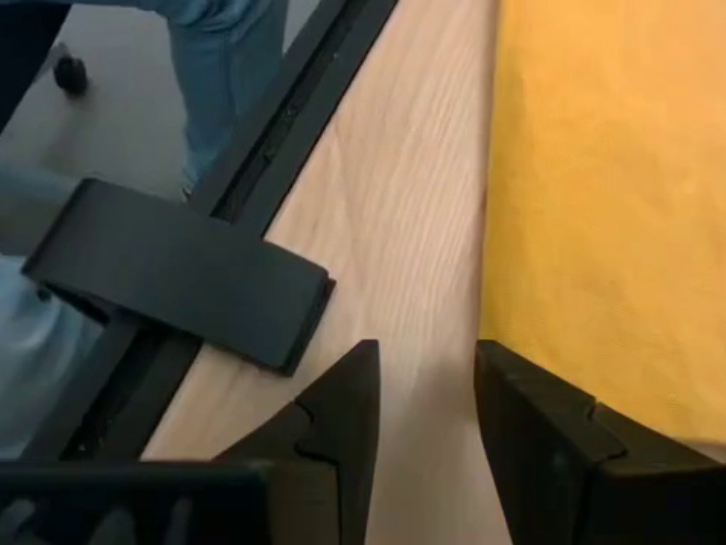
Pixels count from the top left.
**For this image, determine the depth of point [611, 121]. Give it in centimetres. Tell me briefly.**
From where the picture was taken, point [611, 121] is about 14.1 centimetres away.

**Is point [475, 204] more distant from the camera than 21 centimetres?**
Nope.

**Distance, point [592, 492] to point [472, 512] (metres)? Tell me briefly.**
The Euclidean distance from point [592, 492] to point [472, 512] measures 0.052 metres.

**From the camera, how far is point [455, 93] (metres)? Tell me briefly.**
From where the picture was taken, point [455, 93] is about 0.135 metres away.

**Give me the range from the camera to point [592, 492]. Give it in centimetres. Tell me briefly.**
The camera is separated from point [592, 492] by 5.8 centimetres.

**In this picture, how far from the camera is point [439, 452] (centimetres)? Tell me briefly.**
Point [439, 452] has a depth from the camera of 10.5 centimetres.

